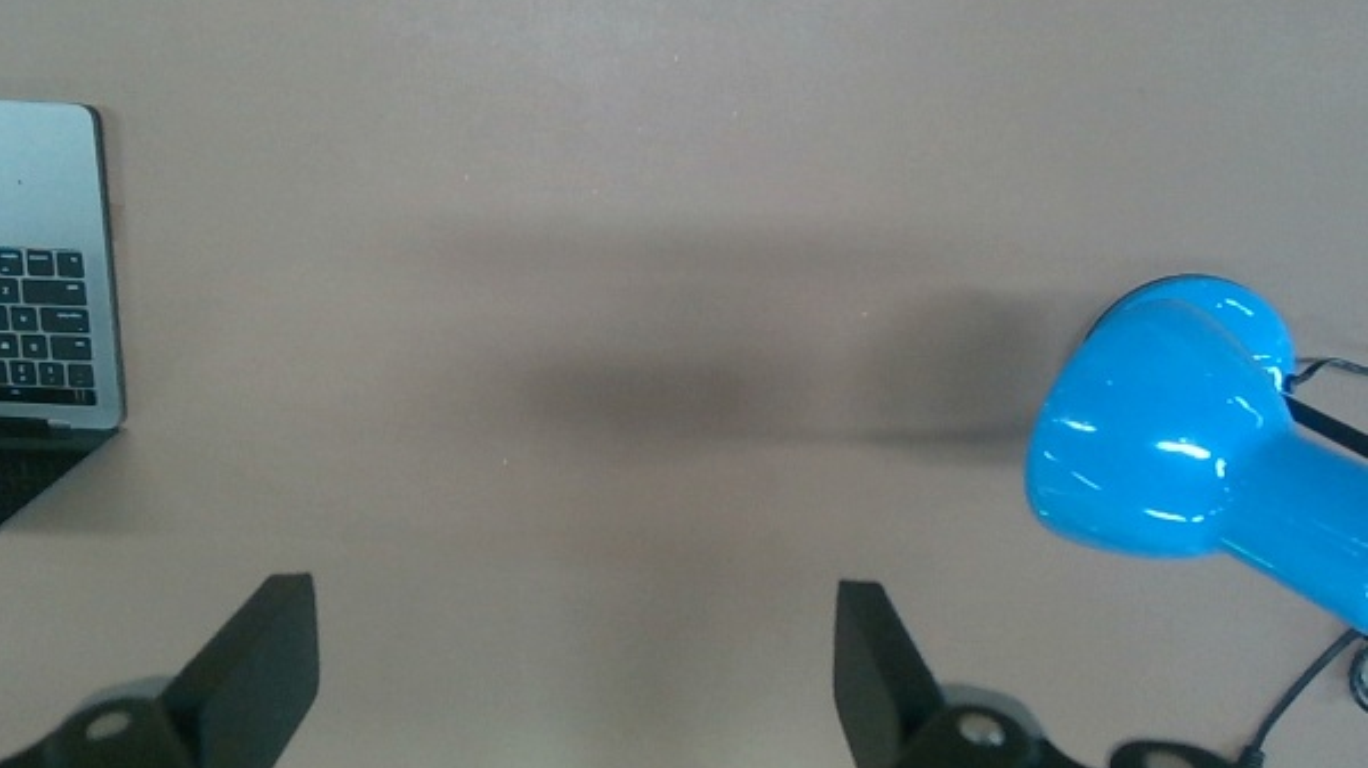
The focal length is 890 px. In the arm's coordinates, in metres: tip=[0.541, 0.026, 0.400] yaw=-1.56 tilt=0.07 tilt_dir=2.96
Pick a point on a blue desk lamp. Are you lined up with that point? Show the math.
Blue desk lamp: at (1177, 447)
Where the gripper would land: (629, 254)
Gap right in the picture ≈ 0.212 m
Gap up in the picture ≈ -0.037 m
Picture right, in the arm's axes = (cos(yaw), sin(yaw)) = (cos(-1.56), sin(-1.56)) = (0.011, -1.000)
Picture up, in the arm's axes = (-sin(yaw), cos(yaw)) = (1.000, 0.011)
Move = gap right × picture right + gap up × picture up = 0.212 × (0.011, -1.000) + (-0.037) × (1.000, 0.011) = (-0.035, -0.212) m
New position = tip + move = (0.541, 0.026) + (-0.035, -0.212) = (0.506, -0.186) m
Length of the move = √((-0.035)² + (-0.212)²) = 0.215 m
Lined up (within 0.02 m)? 0.215 ≥ 0.02, so no
